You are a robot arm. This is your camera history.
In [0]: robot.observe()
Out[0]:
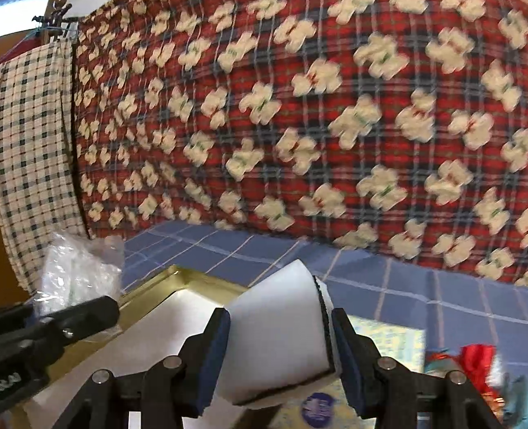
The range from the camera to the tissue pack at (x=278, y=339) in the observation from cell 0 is 9.0 cm.
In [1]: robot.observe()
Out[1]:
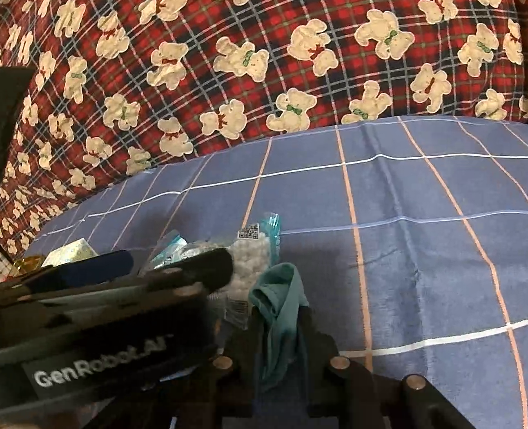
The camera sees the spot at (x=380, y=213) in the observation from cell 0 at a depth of 37.0 cm.
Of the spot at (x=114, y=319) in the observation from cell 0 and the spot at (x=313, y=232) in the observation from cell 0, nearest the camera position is the spot at (x=114, y=319) in the observation from cell 0.
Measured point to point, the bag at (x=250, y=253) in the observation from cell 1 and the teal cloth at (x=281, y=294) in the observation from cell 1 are 4.3 cm apart.
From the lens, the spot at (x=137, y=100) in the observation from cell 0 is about 51.9 cm away.
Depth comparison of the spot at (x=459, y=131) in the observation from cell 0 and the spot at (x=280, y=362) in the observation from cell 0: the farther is the spot at (x=459, y=131) in the observation from cell 0.
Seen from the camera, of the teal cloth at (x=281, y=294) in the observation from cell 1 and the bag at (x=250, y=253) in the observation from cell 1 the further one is the bag.
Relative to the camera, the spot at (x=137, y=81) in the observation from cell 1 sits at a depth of 29.1 cm.
